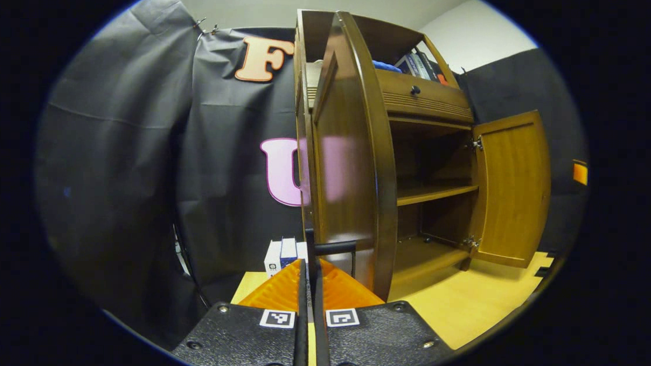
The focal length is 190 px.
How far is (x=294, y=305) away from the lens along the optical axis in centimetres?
7.7

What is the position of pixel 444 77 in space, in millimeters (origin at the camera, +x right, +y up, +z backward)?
(483, 454, -504)

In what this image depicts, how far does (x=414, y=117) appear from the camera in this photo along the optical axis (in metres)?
0.39

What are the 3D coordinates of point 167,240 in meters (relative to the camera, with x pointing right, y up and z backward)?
(-0.445, -0.197, -0.366)

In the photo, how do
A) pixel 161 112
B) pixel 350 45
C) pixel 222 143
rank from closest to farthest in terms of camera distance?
pixel 350 45, pixel 161 112, pixel 222 143

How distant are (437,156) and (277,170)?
62.7 cm

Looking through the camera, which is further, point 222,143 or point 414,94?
point 222,143

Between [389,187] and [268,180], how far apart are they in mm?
579

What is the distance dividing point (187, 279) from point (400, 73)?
0.96 m

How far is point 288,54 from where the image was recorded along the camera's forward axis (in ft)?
2.18

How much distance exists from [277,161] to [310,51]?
0.60 m

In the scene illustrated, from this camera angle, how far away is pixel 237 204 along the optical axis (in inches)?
23.05

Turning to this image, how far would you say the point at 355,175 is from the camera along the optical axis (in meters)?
0.16

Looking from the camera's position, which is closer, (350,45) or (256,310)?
(256,310)

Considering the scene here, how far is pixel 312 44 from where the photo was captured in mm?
601

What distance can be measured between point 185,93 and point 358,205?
2.032 feet

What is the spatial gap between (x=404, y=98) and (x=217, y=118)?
574mm

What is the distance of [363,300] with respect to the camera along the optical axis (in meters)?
0.08

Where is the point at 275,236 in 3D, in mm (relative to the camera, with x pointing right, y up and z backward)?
(-184, -231, -663)

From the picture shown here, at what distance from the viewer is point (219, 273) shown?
20.11 inches

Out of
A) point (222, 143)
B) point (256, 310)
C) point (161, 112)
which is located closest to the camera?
point (256, 310)

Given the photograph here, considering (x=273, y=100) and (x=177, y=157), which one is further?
(x=273, y=100)

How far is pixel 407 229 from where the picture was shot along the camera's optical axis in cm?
80.0
